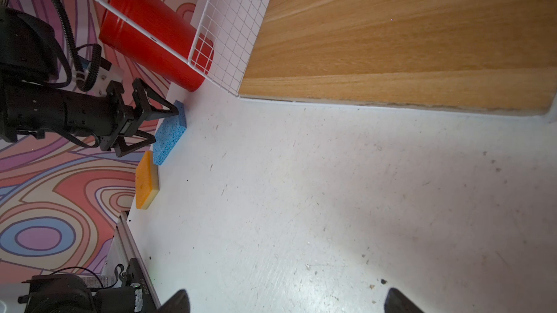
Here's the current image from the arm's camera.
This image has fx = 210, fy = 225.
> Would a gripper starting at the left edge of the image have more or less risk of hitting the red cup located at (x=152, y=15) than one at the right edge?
more
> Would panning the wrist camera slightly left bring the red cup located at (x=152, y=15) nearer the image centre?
yes
